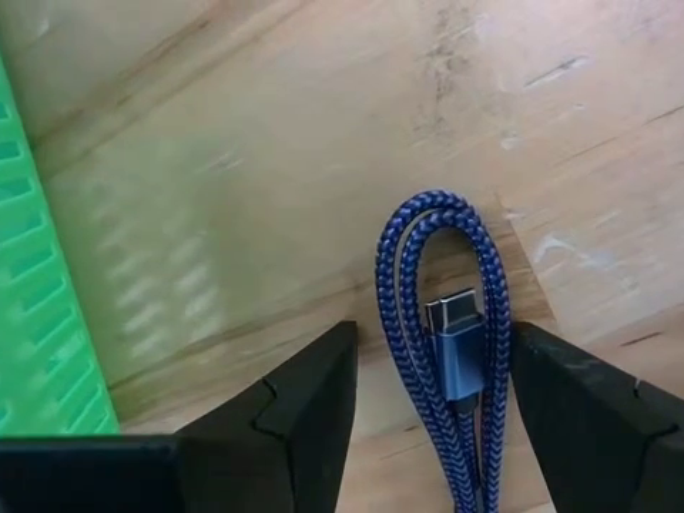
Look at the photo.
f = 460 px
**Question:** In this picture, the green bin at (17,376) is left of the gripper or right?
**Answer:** Left.

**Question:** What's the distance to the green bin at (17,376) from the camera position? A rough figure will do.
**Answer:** 3 inches.

